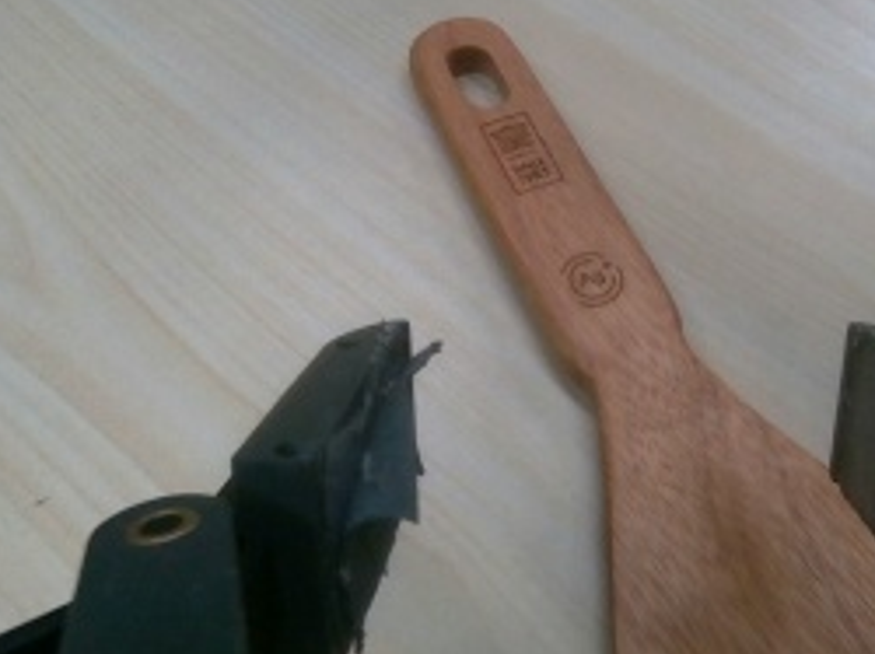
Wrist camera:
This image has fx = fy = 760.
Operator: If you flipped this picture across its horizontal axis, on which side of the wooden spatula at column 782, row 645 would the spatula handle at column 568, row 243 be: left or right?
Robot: Left.
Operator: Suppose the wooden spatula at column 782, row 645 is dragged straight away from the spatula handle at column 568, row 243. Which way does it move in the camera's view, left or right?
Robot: Right.
